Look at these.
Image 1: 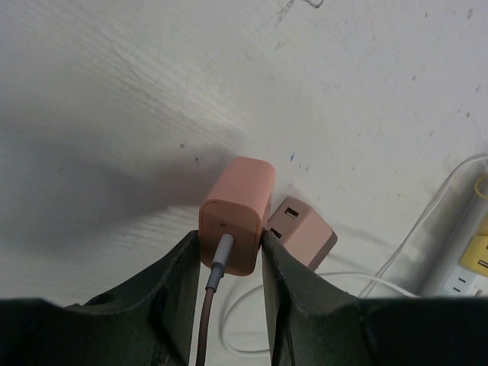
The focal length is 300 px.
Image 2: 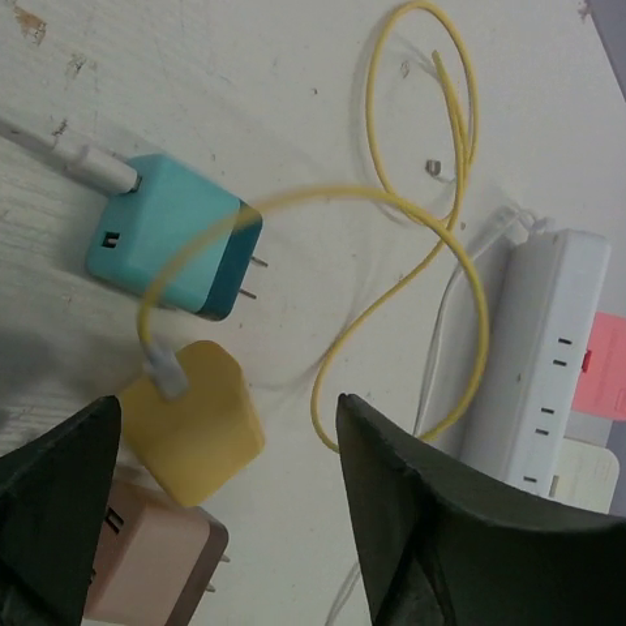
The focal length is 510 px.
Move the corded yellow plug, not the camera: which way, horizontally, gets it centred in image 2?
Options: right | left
right
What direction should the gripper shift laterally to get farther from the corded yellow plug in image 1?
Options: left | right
left
